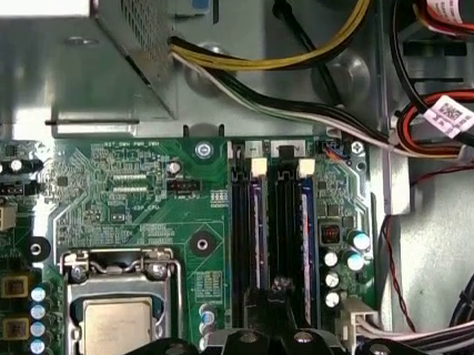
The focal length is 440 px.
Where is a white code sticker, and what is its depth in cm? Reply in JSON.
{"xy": [449, 115], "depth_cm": 14.3}
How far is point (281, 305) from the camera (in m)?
0.146
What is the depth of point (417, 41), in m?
0.221
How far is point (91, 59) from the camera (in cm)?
9.3
